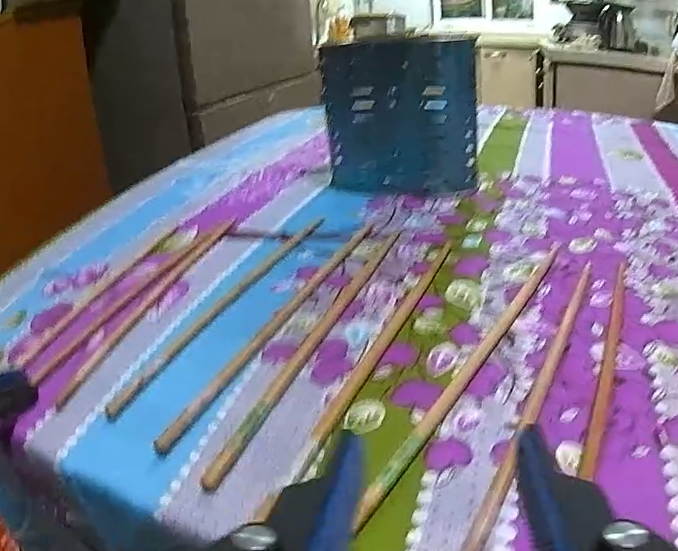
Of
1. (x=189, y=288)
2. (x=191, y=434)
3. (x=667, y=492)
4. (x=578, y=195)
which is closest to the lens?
(x=667, y=492)

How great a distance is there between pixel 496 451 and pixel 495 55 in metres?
3.20

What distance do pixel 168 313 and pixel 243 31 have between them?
3.363 ft

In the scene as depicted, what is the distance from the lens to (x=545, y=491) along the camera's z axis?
3.17 inches

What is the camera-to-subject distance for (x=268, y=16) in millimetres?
1202

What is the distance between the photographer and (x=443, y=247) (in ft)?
1.12

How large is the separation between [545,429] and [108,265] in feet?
1.26

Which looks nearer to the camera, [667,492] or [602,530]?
[602,530]

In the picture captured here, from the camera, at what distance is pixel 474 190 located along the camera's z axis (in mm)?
428

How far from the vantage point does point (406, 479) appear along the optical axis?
17.9 centimetres

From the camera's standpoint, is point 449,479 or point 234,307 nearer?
point 449,479

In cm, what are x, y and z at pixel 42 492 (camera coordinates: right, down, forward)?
(-18.7, 12.0, 23.8)

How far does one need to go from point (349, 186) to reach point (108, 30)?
985 mm

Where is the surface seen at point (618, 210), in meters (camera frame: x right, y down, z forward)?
(0.231, -0.061, 0.366)

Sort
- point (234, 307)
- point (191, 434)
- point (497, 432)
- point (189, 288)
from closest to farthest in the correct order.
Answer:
1. point (497, 432)
2. point (191, 434)
3. point (234, 307)
4. point (189, 288)

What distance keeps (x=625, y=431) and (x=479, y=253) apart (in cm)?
17.4

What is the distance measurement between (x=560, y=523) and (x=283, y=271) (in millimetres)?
289

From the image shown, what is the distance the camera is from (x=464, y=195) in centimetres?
42.3

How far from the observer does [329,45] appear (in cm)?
40.9

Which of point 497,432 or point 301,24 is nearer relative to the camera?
point 497,432

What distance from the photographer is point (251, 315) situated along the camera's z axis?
11.88 inches

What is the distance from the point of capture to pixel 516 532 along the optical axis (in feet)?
0.48

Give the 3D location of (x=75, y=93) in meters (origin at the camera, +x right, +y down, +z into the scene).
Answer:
(-0.631, -0.427, 0.979)
